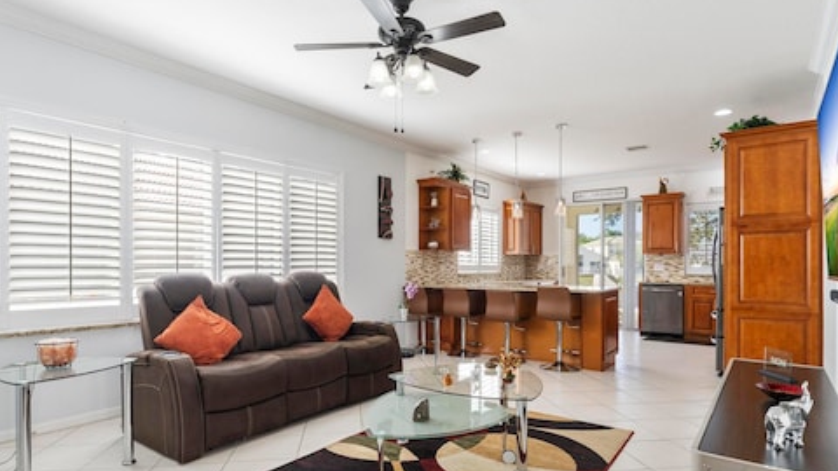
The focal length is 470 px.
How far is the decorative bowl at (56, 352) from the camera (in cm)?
256.6
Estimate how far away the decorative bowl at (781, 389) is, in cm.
211.7
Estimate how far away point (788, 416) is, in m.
1.55
